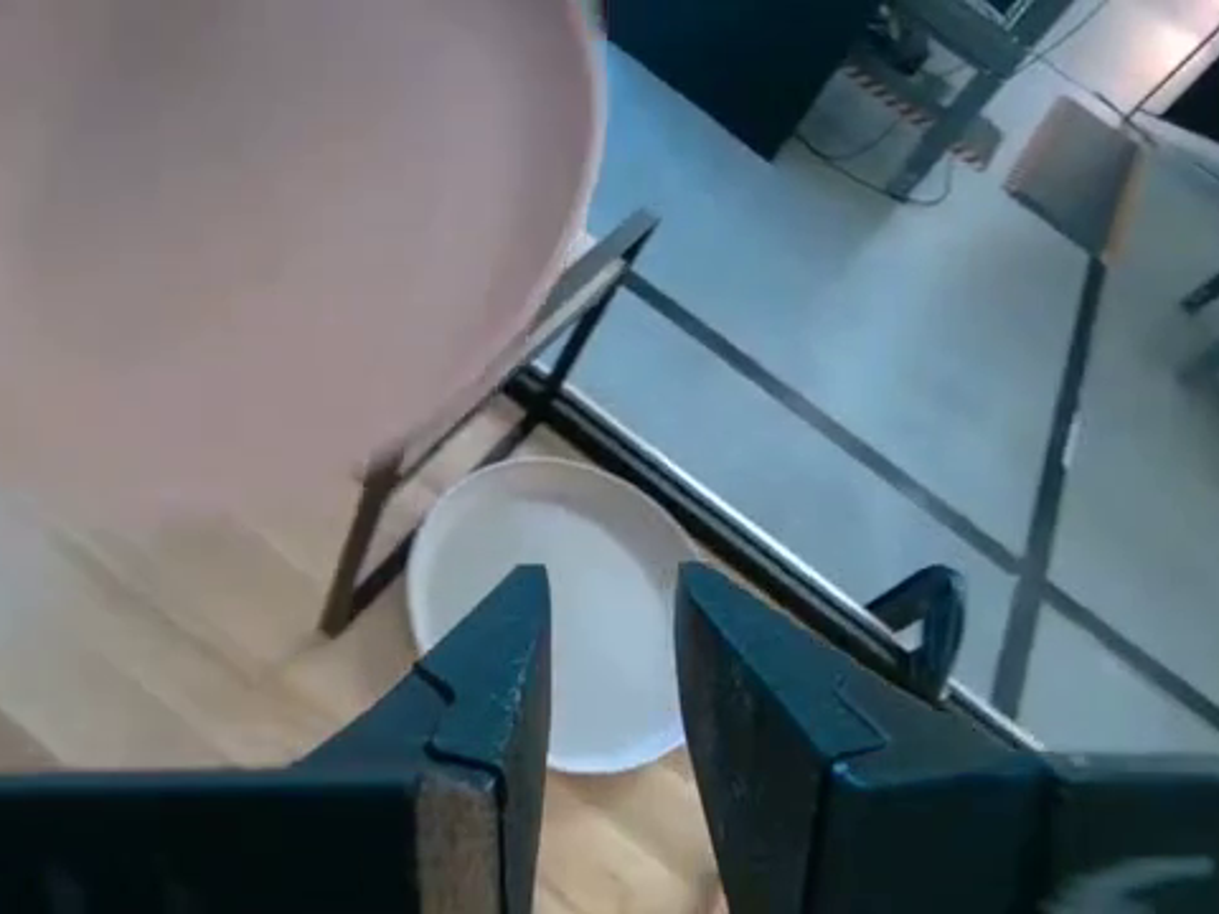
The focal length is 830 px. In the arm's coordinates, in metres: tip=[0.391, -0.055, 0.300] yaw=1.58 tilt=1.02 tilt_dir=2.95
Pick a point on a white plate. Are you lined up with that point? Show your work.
White plate: pixel (544, 511)
Spot straight below the gripper: (346, 911)
Offset right in the picture ≈ 0.091 m
Offset up in the picture ≈ 0.223 m
Picture right, in the arm's axes = (cos(yaw), sin(yaw)) = (cos(1.58), sin(1.58)) = (-0.009, 1.000)
Picture up, in the arm's axes = (-sin(yaw), cos(yaw)) = (-1.000, -0.009)
Move = offset right × picture right + offset up × picture up = 0.091 × (-0.009, 1.000) + 0.223 × (-1.000, -0.009) = (-0.224, 0.089) m
Goal = tip + move = (0.391, -0.055) + (-0.224, 0.089) = (0.167, 0.034) m
Distance to move = √((-0.224)² + 0.089²) = 0.241 m
Lined up (within 0.02 m)? 0.241 ≥ 0.02, so no
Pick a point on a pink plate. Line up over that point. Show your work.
Pink plate: pixel (229, 201)
Spot straight below the gripper: (346, 911)
Offset right in the picture ≈ -0.081 m
Offset up in the picture ≈ 0.150 m
Picture right, in the arm's axes = (cos(yaw), sin(yaw)) = (cos(1.58), sin(1.58)) = (-0.009, 1.000)
Picture up, in the arm's axes = (-sin(yaw), cos(yaw)) = (-1.000, -0.009)
Move = offset right × picture right + offset up × picture up = -0.081 × (-0.009, 1.000) + 0.150 × (-1.000, -0.009) = (-0.149, -0.082) m
Goal = tip + move = (0.391, -0.055) + (-0.149, -0.082) = (0.242, -0.137) m
Distance to move = √((-0.149)² + (-0.082)²) = 0.170 m
Already lined up (within 0.02 m)? 0.170 ≥ 0.02, so no
